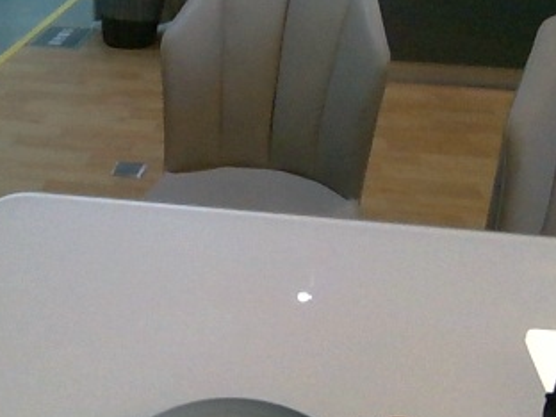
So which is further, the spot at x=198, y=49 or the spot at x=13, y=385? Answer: spot at x=198, y=49
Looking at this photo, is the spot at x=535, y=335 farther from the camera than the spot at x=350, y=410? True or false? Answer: True.
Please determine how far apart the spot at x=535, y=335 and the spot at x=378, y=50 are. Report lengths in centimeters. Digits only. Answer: 64.1
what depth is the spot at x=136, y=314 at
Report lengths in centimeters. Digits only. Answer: 68.3
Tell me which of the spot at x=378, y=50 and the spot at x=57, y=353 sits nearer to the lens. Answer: spot at x=57, y=353
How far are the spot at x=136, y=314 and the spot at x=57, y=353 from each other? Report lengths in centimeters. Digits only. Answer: 9.2
